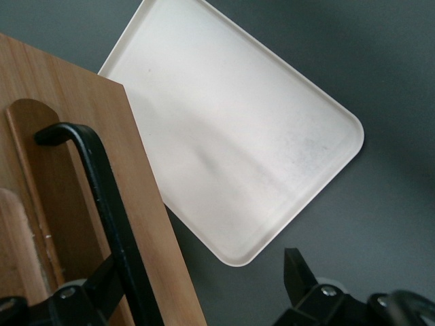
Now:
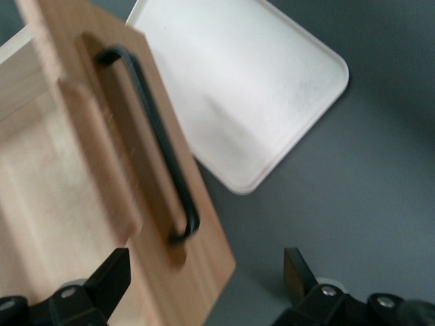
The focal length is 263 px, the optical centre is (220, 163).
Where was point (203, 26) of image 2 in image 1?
[194, 71]
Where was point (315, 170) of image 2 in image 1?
[324, 243]
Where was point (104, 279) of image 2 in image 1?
on the gripper
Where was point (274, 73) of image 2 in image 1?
[275, 127]
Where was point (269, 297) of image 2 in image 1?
out of view
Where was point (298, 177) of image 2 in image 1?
[303, 250]
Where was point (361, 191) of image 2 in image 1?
[380, 272]
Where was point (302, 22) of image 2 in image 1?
[308, 73]
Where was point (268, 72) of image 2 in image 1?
[269, 126]
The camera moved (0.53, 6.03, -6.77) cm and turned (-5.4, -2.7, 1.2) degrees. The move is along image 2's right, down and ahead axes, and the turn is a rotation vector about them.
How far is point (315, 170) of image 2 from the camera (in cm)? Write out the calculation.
Same point in image 1: (324, 243)
Lens distortion: small
With the camera's turn undone = (324, 243) rotated by (5.4, 2.7, -1.2) degrees = (337, 216)
Shift in y = 216 − 170 = 46 px
Pixels from centre = 216 − 163 = 53 px
Depth = (focal length × move down − pixels from centre × move ahead) / shift = (263 × 6.03 − 53 × (-6.77)) / 46 = (1585.89 − (-358.81)) / 46 = 1944.7 / 46 = 42.3 cm
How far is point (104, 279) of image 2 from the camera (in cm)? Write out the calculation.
Same point in image 1: it moves with the camera, so can't triangulate
Depth by eye ≈ 11.2 cm
